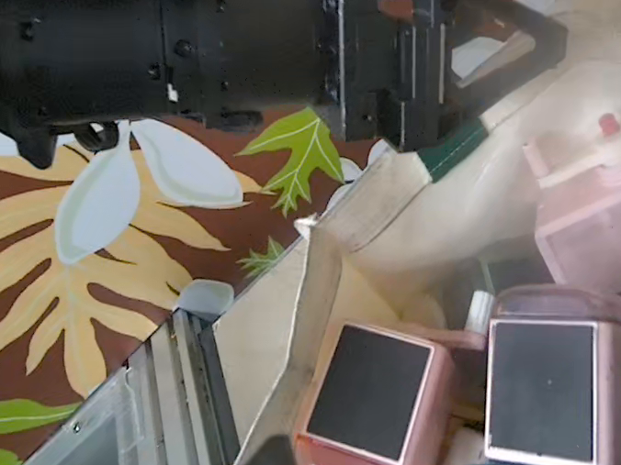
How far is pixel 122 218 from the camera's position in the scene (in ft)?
2.191

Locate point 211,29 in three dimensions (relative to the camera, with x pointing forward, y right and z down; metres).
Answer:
(0.225, -0.032, -0.067)

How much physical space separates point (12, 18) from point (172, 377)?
0.522 metres

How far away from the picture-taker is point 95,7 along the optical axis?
0.730 ft

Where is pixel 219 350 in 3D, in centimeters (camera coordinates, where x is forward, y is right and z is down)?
(67.9, -7.7, 10.1)

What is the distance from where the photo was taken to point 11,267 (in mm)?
660

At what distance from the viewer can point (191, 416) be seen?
66.1 centimetres

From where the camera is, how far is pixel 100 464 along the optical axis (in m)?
0.708

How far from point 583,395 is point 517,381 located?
0.027 metres

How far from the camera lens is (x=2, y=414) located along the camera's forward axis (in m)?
0.746

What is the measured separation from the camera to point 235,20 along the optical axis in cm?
22.4

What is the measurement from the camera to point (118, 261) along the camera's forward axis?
0.693 meters

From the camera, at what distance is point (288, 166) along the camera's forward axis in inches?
27.31

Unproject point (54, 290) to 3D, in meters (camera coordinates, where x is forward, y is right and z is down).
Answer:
(0.688, -0.225, 0.042)

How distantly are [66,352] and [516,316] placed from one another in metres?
0.579
